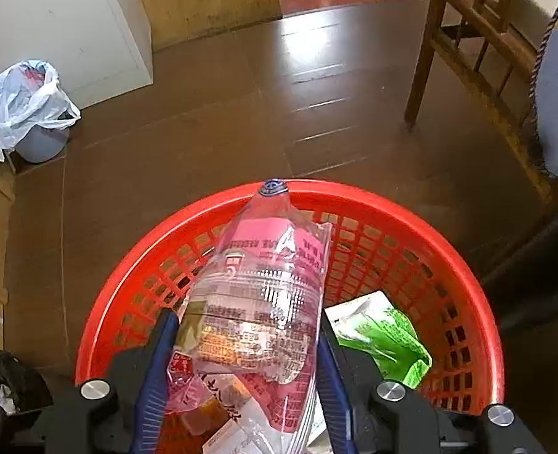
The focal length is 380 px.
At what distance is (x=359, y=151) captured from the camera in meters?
0.923

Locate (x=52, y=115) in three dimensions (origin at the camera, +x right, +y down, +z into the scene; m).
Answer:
(-0.586, -0.294, 0.829)

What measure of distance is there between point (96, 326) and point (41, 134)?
0.921 metres

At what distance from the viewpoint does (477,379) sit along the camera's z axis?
6.19 inches

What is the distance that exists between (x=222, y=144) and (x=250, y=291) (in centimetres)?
89.5

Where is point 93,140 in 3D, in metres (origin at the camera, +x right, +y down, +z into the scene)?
(-0.534, -0.251, 0.986)

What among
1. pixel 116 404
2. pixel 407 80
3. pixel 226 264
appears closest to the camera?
pixel 116 404

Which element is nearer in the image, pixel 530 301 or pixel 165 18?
pixel 530 301

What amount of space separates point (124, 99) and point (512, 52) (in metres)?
1.047

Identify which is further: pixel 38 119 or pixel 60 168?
pixel 60 168

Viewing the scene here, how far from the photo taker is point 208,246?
0.706ft

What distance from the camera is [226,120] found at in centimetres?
99.7

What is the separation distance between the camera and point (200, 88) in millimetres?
1069

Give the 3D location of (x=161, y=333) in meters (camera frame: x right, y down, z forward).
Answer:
(-0.032, 0.030, 0.099)

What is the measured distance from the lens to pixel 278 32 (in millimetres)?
1218

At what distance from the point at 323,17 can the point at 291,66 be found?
0.349 m

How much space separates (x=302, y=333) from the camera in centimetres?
10.1

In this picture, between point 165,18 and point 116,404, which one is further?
point 165,18

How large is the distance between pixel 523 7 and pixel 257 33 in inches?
38.36

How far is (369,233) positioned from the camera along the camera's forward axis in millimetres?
208

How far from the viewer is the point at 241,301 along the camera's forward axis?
0.327 ft

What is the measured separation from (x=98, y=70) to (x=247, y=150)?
0.524 m

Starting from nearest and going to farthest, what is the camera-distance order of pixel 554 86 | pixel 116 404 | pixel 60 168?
pixel 116 404
pixel 554 86
pixel 60 168
